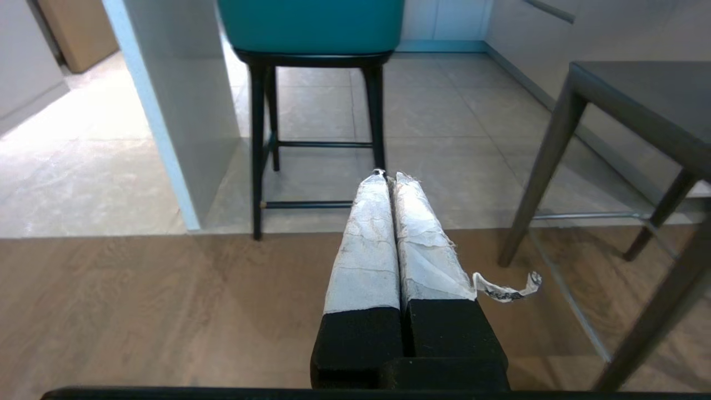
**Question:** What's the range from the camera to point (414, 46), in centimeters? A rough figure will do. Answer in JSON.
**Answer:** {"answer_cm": 266}

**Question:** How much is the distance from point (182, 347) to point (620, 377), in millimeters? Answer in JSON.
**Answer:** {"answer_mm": 912}

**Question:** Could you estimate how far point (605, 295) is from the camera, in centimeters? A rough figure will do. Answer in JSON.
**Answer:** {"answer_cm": 99}

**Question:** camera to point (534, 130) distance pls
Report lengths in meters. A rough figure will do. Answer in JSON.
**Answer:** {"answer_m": 1.74}

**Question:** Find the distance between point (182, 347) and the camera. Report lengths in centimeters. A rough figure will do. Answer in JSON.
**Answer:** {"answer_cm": 84}

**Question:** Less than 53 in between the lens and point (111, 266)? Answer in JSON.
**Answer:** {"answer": true}

